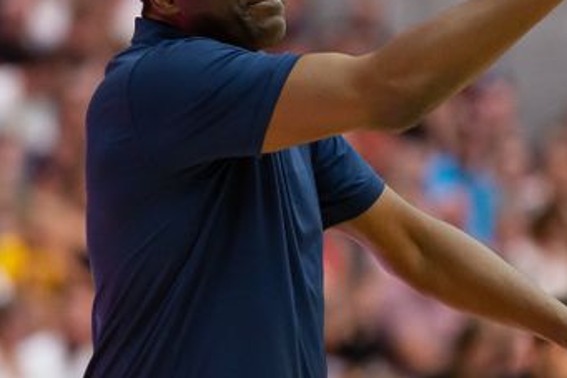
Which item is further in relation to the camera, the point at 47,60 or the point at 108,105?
the point at 47,60

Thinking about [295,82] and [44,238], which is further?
[44,238]

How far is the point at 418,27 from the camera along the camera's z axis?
7.93 meters

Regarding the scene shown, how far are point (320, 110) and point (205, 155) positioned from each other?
1.32 ft

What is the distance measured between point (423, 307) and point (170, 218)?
16.8 meters

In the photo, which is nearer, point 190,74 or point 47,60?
point 190,74

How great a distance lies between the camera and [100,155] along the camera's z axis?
8.77 meters

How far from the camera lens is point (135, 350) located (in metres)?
8.62

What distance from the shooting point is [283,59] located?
8.27 metres

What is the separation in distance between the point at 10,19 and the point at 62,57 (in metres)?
0.56

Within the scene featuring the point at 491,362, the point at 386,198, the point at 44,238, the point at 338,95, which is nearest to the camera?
the point at 338,95

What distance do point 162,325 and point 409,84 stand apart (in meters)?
0.89

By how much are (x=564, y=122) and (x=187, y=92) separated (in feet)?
69.2

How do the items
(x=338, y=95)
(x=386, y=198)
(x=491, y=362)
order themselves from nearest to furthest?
(x=338, y=95) < (x=386, y=198) < (x=491, y=362)

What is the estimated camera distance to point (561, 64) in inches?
1214

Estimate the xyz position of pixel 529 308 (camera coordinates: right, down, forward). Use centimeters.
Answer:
(49, 24, 953)

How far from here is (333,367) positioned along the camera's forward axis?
957 inches

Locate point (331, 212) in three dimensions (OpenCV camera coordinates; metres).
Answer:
(0.10, 0.05, 9.64)

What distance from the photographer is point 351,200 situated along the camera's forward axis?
9.64 m

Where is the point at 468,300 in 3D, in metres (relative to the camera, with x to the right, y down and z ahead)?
(0.38, 0.23, 9.72)

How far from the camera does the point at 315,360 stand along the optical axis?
8778 millimetres

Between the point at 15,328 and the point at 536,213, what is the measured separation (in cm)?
446

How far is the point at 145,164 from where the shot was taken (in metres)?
8.62
